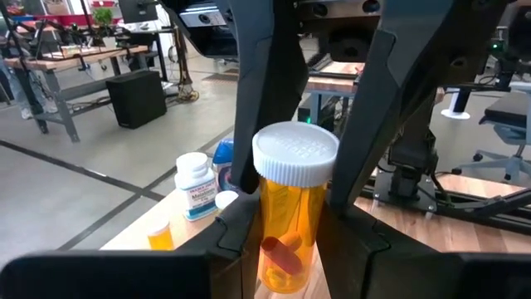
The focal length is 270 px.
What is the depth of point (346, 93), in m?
1.579
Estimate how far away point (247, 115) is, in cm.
9.5
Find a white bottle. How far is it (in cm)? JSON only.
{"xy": [196, 188], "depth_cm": 34.7}
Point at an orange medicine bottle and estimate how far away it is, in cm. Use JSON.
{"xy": [294, 145], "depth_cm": 8.5}
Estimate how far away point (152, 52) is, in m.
3.815
